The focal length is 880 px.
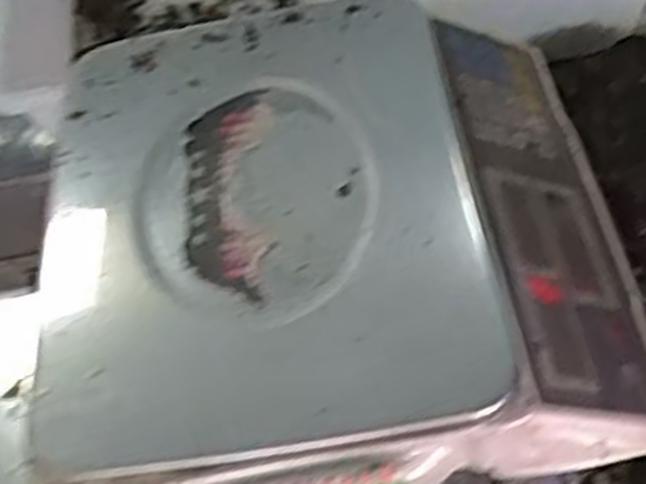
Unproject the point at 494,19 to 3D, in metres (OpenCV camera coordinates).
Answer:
(0.148, -0.191, 0.739)

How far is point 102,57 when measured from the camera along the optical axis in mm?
609

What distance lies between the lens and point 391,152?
1.712ft

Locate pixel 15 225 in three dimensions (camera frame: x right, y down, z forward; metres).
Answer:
(-0.279, -0.017, 0.858)

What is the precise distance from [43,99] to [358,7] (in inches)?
9.86

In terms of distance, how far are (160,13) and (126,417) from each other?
58.2cm

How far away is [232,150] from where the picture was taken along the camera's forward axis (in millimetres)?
543

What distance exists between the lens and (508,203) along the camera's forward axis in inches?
21.11

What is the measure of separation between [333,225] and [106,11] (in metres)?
0.526

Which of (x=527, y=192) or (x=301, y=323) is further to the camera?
(x=527, y=192)

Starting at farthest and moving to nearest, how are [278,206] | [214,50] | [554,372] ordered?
1. [214,50]
2. [278,206]
3. [554,372]

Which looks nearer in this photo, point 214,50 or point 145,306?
point 145,306

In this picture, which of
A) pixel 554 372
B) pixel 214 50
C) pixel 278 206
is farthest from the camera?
pixel 214 50

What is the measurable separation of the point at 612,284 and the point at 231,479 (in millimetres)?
253

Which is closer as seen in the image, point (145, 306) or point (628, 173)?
point (145, 306)

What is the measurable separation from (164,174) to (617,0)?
459 mm

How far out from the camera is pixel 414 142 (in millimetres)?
534

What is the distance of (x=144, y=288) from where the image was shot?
0.490 meters

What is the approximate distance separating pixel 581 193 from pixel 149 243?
0.279 metres

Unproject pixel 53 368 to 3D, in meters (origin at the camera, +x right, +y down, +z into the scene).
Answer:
(-0.132, 0.063, 0.464)

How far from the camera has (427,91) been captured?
575mm

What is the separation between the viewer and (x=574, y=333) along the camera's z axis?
1.578 ft

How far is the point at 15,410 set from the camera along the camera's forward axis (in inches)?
30.78
